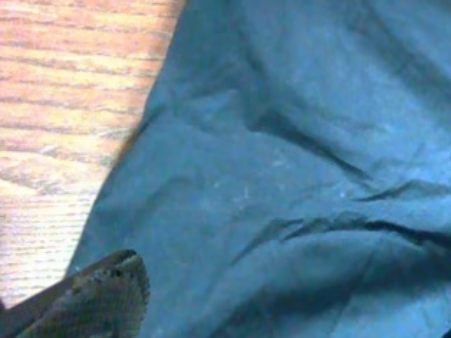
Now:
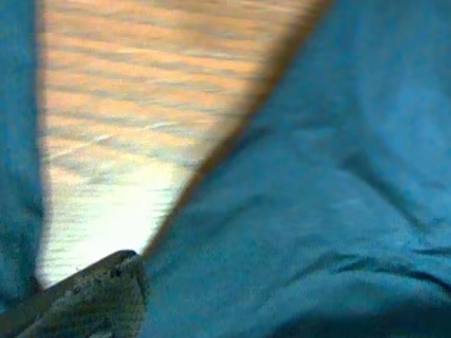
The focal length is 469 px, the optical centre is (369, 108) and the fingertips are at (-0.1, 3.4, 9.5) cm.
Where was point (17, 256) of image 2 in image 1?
out of view
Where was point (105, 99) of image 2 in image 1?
[50, 109]
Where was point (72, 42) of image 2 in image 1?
[12, 52]
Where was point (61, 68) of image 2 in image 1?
[2, 79]
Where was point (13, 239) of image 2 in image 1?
out of view
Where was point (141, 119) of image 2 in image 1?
[88, 126]
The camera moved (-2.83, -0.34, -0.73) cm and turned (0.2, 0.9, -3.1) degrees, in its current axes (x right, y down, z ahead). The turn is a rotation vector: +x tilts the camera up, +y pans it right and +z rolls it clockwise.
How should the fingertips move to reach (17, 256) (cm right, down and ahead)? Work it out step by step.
Match in image 1: out of view, so can't triangulate
Estimated depth ≈ 21.8 cm
Right of the camera ≈ -16.6 cm
Down from the camera ≈ 7.0 cm
From the fingertips = (right, down, depth) − fingertips = (-16.6, 7.0, 21.8) − (-0.1, 3.4, 9.5) = (-16.5, 3.6, 12.3) cm
Between the fingers? no
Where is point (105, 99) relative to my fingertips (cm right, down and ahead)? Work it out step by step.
Match in image 1: (50, 109)
Lens distortion: small
With the camera's turn undone = (50, 109) rotated by (-0.2, -0.9, 3.1) degrees = (40, 93)
Disparity in x = 40 − 105 = -65 px
Pixels from centre = 40 − 369 = -329 px
Depth = (focal length × move right − pixels from centre × move ahead) ÷ disparity = (469 × (-2.83) − (-329) × (-0.73)) ÷ (-65) = (-1327.27 − 240.17) ÷ (-65) = -1567.44 ÷ (-65) = 24.1 cm
Right of the camera ≈ -13.7 cm
Down from the camera ≈ -0.5 cm
From the fingertips = (right, down, depth) − fingertips = (-13.7, -0.5, 24.1) − (-0.1, 3.4, 9.5) = (-13.6, -3.9, 14.6) cm
Between the fingers? no
